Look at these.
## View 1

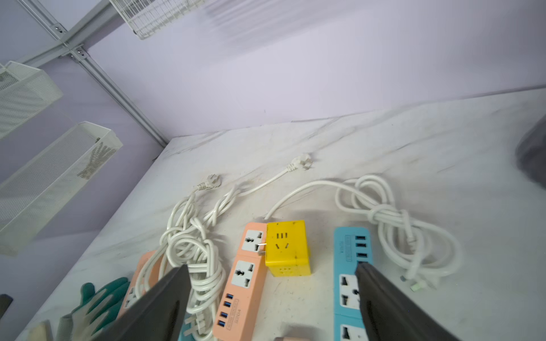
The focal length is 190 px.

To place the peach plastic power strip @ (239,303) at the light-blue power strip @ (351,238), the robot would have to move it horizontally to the right in the image.
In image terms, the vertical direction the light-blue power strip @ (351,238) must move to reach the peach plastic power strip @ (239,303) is down.
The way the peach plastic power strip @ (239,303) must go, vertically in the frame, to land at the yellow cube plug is up.
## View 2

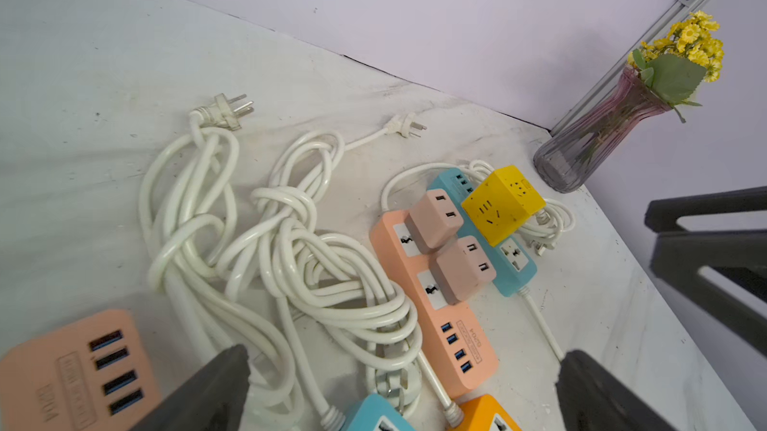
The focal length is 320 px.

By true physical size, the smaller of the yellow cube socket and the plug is the plug.
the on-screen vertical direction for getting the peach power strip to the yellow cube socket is up
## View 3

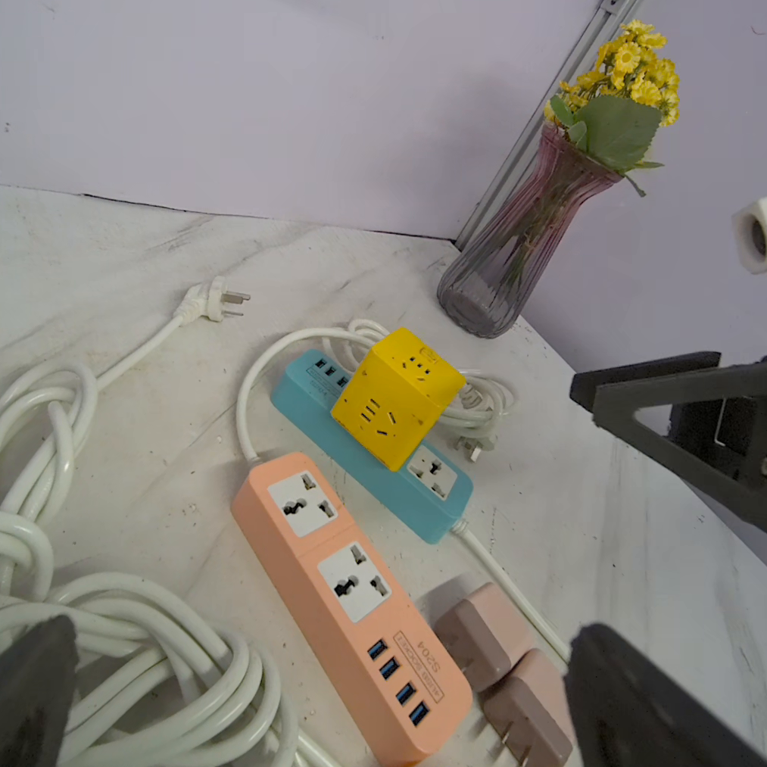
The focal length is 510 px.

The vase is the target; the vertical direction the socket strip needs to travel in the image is up.
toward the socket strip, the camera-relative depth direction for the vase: closer
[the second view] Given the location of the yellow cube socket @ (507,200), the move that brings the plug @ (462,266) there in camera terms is 62 mm right, 53 mm up and 69 mm forward.
